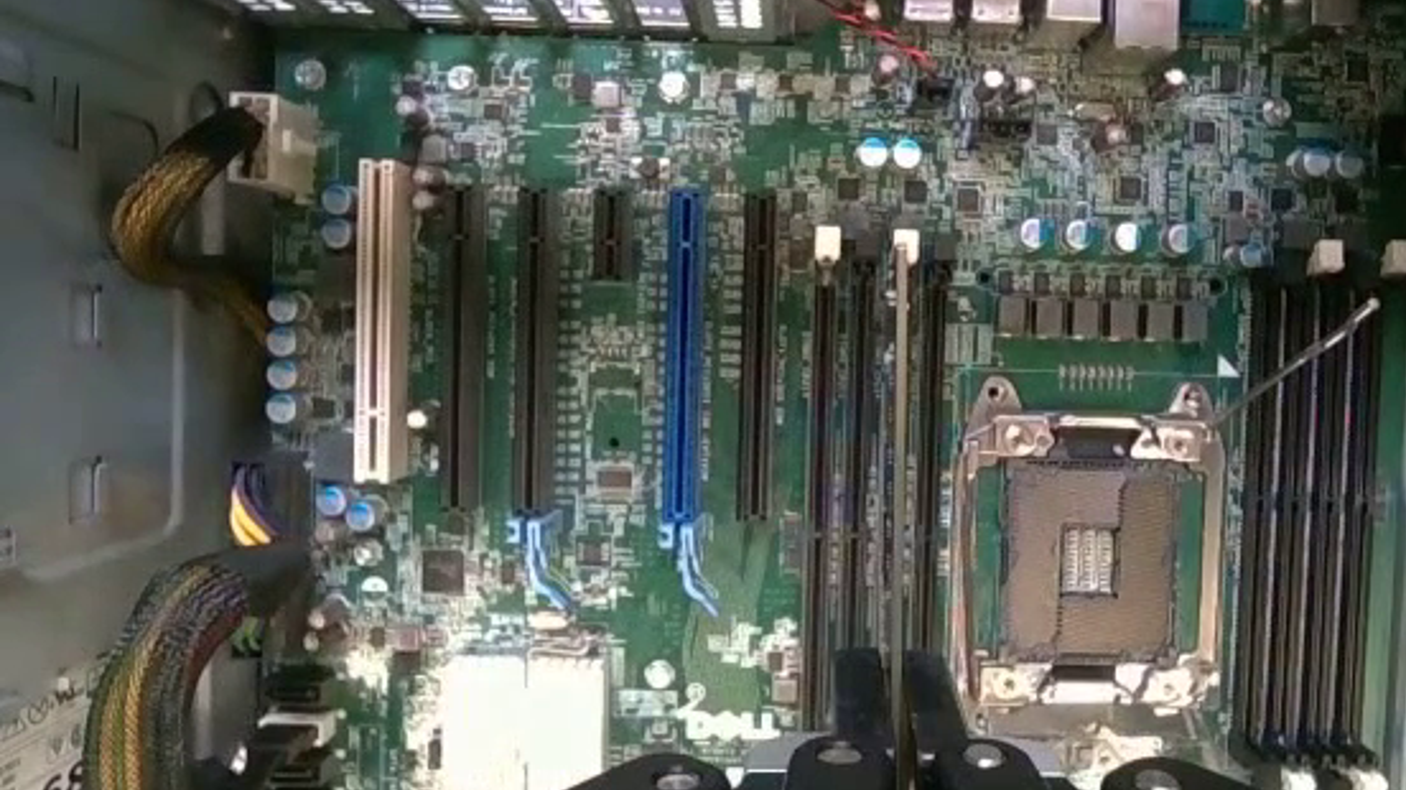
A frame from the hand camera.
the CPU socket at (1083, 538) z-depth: 28.5 centimeters.
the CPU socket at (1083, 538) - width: 7.7 centimeters.
